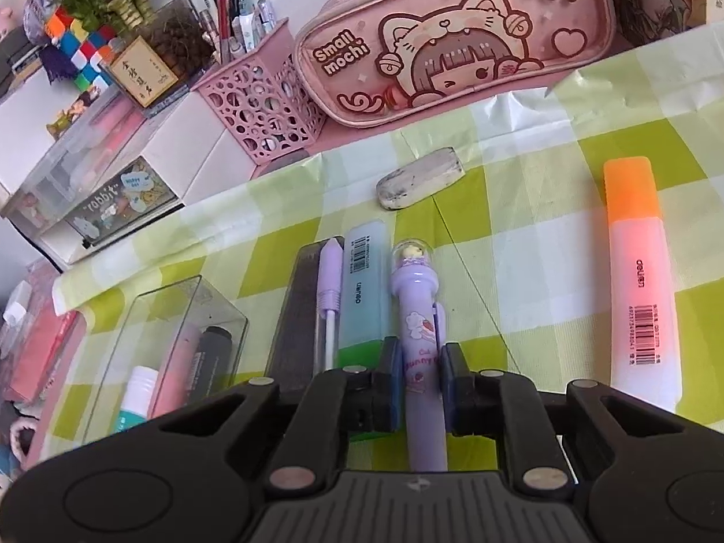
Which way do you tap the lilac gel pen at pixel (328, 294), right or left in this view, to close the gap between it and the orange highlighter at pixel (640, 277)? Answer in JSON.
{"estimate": "right"}
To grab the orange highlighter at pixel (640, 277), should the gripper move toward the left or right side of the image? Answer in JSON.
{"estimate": "right"}
